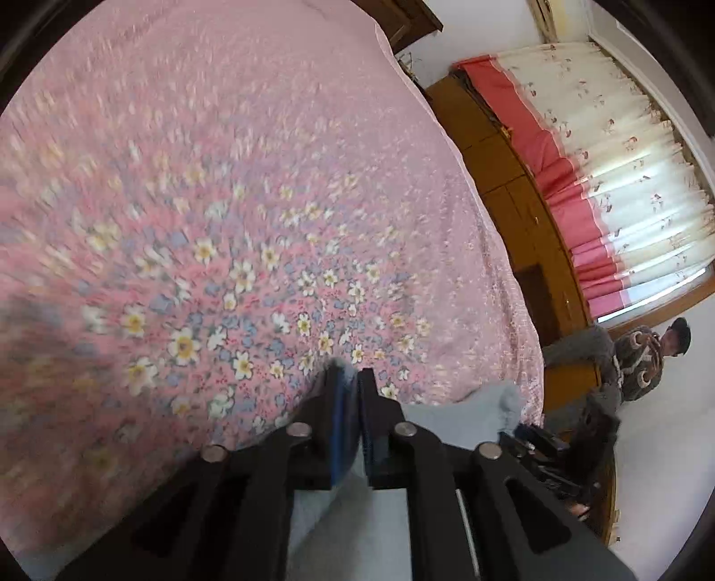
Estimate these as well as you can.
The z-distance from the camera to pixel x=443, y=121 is 163 centimeters.
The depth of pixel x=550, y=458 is 20 centimeters.
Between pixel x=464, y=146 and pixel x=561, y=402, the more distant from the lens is pixel x=464, y=146.
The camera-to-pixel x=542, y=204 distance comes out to 130 centimeters.
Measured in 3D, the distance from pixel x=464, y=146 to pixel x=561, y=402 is 175 centimeters.
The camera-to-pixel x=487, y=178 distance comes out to 150 centimeters.
